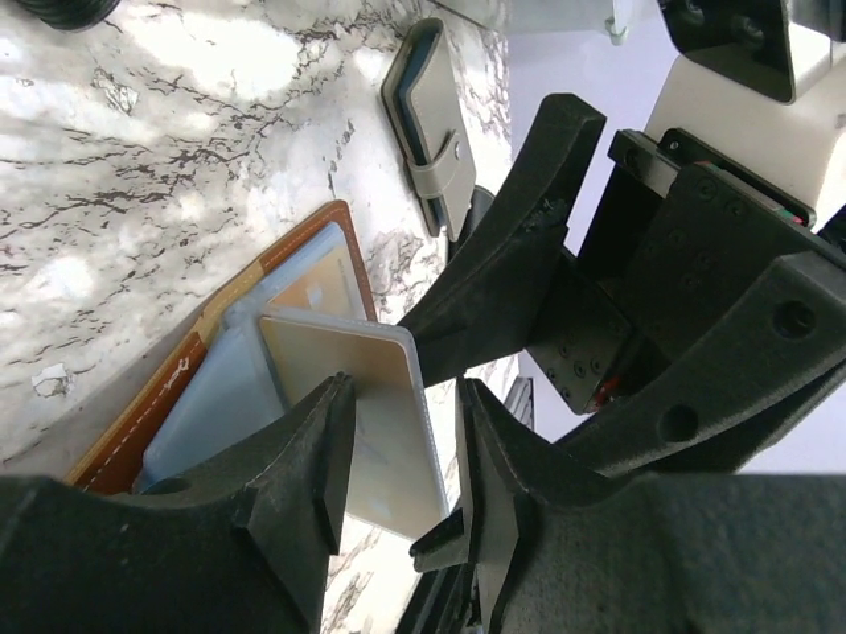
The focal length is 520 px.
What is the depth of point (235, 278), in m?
0.16
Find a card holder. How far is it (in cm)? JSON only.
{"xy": [418, 89], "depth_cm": 25.6}
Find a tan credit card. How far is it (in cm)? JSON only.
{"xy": [394, 494], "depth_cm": 17.2}
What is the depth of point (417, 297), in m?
0.31
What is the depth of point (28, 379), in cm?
10.6
